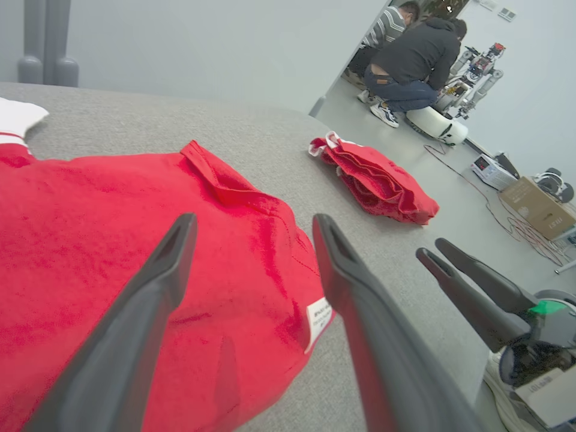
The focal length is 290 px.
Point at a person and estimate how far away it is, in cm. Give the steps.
Pixel: (414, 54)
Edges: (397, 38), (437, 95)
Apparent size = sqrt((437 - 397)^2 + (95 - 38)^2) = 70 px
Actual size: about 52.6 cm
Depth = focal length * actual size / apparent size = 290 * 52.6 / 70 = 217.9 cm
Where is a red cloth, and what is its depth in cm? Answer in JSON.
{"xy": [12, 240], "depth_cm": 12.9}
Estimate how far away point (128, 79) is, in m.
0.666
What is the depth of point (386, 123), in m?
2.295
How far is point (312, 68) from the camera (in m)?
1.010
